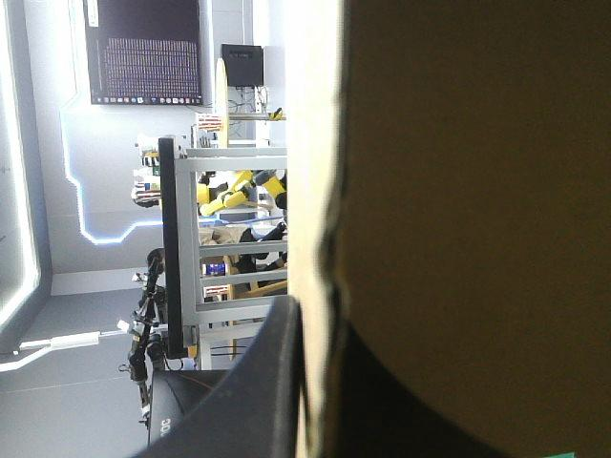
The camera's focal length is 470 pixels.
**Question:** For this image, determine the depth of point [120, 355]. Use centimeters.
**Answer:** Its depth is about 407.9 cm.

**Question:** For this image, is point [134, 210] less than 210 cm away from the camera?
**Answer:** No

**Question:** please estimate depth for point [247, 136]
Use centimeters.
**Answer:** It's 512.6 cm away.

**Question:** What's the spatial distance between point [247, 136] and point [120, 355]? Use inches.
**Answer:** Straight line: 97.7 in.

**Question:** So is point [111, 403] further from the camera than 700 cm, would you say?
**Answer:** No

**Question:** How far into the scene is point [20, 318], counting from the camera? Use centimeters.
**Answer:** Looks like 437.4 cm.

